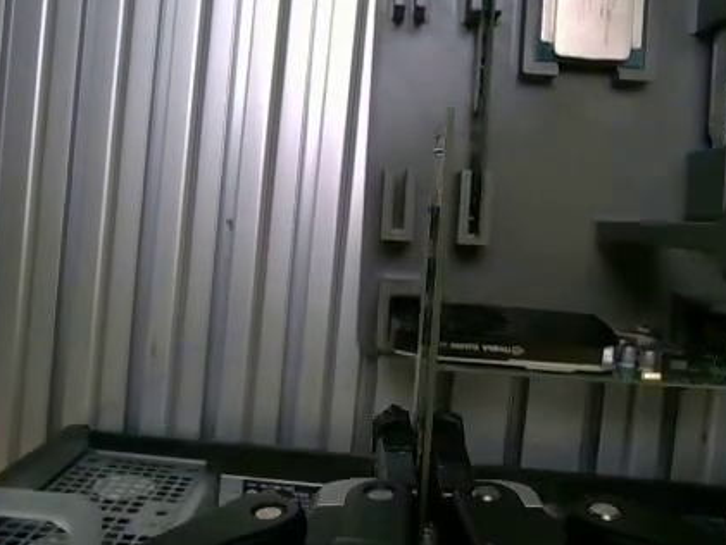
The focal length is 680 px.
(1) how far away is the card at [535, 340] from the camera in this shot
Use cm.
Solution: 27.3 centimeters
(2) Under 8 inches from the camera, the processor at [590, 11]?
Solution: no
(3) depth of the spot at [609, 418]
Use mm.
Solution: 356 millimeters
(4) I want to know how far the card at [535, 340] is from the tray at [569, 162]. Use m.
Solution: 0.107 meters
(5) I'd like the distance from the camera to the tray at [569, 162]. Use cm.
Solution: 33.3 centimeters
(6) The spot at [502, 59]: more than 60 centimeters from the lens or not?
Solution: no
